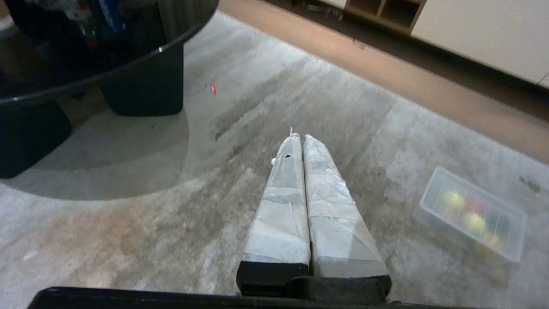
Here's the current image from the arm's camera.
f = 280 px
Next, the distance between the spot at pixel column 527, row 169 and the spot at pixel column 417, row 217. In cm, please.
Approximately 54.1 cm.
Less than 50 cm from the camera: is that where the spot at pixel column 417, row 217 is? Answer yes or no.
No.
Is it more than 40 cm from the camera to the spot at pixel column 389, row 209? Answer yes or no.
Yes.
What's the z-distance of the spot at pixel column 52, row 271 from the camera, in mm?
645 mm, roughly.
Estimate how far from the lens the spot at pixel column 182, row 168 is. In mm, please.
It's 855 mm away.
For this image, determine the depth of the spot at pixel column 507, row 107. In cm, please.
Somewhere near 124.1 cm.
